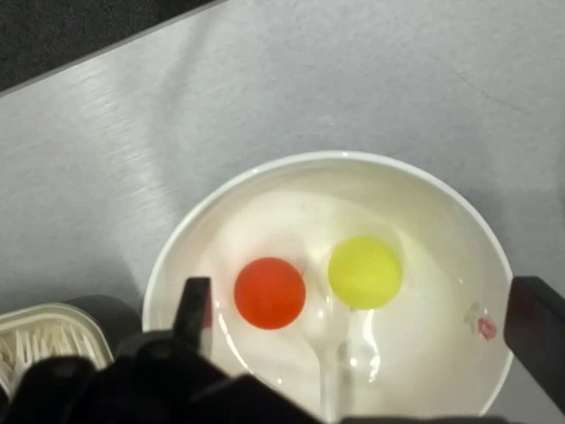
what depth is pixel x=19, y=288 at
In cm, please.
33.1
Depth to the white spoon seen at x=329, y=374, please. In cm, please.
30.8
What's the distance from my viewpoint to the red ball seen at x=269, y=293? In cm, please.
29.3
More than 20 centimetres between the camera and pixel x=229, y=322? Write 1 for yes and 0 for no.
1
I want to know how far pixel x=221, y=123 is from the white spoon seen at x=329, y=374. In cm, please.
15.4
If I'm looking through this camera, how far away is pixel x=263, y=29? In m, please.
0.295
